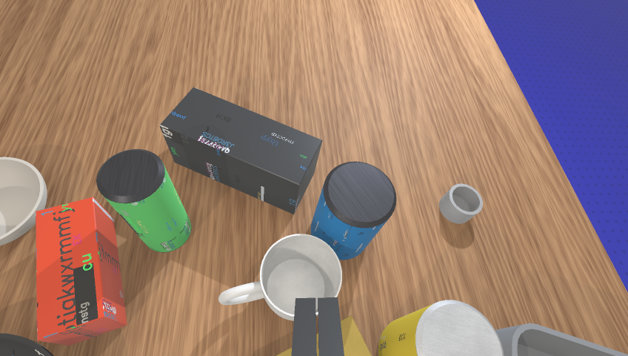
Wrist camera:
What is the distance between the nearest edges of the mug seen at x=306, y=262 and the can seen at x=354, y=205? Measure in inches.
0.4

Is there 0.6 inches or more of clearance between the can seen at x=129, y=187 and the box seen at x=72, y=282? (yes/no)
Yes

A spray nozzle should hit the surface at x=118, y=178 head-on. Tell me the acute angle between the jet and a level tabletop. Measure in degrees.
90

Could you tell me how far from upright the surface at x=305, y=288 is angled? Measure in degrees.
90

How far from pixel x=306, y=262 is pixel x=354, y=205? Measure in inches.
4.5

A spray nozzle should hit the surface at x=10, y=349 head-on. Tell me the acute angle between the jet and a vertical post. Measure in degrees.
47

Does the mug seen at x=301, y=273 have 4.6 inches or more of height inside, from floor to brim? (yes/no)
No

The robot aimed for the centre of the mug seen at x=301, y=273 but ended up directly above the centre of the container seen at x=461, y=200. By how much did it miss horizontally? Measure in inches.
9.6

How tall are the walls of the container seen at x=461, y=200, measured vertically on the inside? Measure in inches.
1.0

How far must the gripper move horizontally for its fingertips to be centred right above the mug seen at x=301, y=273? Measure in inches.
2.8

